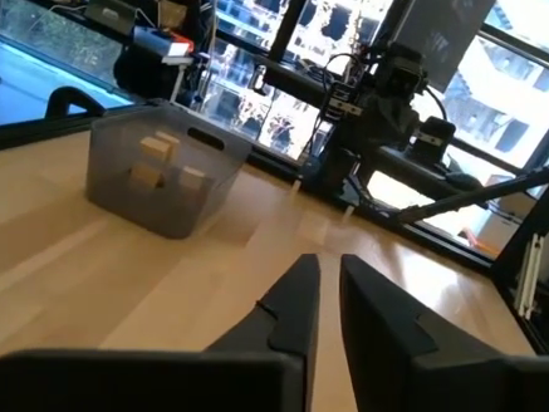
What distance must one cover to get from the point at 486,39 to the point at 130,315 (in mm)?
3834

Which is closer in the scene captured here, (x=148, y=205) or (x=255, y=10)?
(x=148, y=205)

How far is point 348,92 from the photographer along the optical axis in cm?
67.7

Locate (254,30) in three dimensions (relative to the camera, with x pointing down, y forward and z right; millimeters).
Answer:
(-1471, 3397, -167)

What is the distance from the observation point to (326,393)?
368 mm

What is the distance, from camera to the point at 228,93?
344.5 cm

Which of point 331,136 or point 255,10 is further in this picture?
point 255,10

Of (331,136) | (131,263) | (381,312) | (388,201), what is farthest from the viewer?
(388,201)

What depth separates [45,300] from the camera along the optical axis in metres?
0.334

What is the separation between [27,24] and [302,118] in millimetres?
2893

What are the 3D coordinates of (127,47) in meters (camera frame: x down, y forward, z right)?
(-0.805, 2.073, -0.743)

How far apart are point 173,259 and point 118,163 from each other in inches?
4.62

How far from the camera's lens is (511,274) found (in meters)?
0.738

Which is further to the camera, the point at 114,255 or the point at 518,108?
the point at 518,108

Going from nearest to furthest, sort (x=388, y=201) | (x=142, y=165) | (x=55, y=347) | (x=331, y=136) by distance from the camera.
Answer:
(x=55, y=347)
(x=142, y=165)
(x=331, y=136)
(x=388, y=201)

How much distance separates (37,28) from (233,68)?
6.426ft

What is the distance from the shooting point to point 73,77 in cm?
387.1

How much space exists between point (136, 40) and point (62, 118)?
166.4 centimetres

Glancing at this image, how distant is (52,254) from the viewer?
15.02 inches

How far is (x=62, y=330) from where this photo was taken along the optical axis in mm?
315

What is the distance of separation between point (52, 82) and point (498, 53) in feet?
12.645

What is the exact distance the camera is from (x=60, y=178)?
48.3cm

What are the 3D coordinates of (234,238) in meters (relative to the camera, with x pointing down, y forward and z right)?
(0.041, 0.526, -0.051)
